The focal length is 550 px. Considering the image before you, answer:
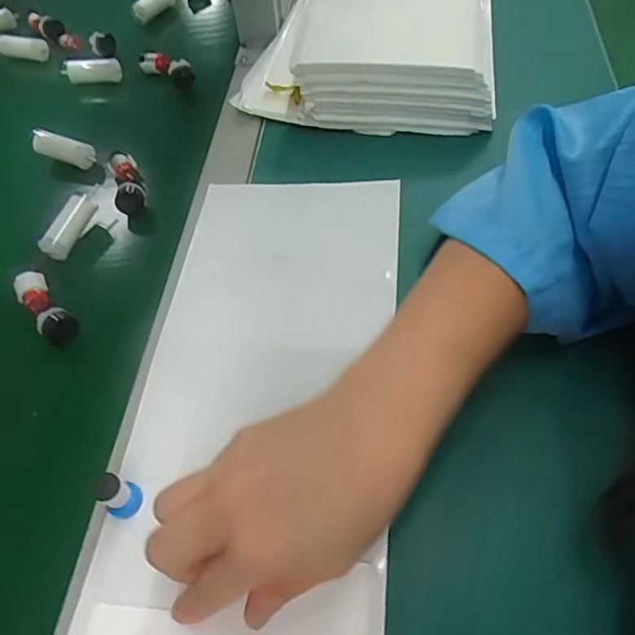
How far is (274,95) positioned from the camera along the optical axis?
1.560 ft

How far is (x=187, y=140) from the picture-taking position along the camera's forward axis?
570 millimetres

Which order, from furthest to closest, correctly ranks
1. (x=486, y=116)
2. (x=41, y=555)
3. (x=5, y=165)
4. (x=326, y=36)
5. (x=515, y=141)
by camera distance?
(x=326, y=36) → (x=5, y=165) → (x=41, y=555) → (x=486, y=116) → (x=515, y=141)

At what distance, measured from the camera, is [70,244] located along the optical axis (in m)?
0.406

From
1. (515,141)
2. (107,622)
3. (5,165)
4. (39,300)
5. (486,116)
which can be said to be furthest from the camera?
(5,165)

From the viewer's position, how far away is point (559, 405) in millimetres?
320

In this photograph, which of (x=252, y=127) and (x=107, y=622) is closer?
(x=107, y=622)

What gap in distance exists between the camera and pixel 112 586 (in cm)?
27.5

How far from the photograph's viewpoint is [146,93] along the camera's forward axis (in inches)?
21.53

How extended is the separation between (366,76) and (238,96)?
118mm

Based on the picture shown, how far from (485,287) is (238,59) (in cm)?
37.6

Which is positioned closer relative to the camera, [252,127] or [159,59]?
[252,127]

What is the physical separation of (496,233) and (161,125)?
1.353 feet

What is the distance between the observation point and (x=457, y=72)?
0.409 metres

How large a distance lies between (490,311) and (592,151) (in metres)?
0.094

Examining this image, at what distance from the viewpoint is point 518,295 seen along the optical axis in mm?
266

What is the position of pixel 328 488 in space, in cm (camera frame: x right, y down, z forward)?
(0.4, 6.9, 21.9)

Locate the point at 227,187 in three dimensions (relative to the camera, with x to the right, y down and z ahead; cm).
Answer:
(-7.2, -10.3, 43.5)

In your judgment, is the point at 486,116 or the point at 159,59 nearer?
the point at 486,116

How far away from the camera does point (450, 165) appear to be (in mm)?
443

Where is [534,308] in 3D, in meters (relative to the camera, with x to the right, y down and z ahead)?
(0.111, -0.005, 0.280)

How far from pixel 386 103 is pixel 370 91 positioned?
0.051ft

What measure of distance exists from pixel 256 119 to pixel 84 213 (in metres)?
0.165
